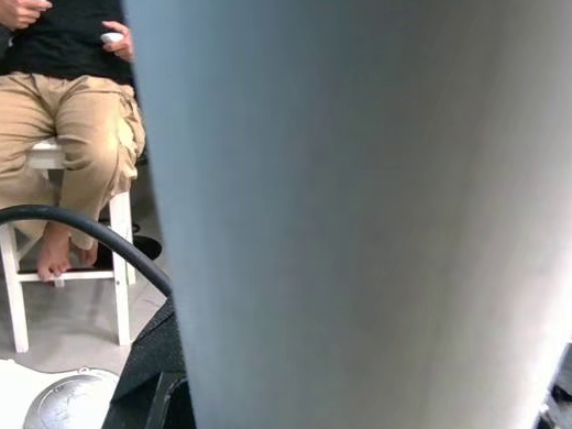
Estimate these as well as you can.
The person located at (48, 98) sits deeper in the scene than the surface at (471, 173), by 103.6 cm.
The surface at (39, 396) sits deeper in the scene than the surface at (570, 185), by 22.0 cm.
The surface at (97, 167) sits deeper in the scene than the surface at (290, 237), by 97.7 cm.
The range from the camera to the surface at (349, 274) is 4.6 cm.
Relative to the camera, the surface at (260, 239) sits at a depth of 4.7 cm.
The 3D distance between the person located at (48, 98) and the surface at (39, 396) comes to 100.7 cm.
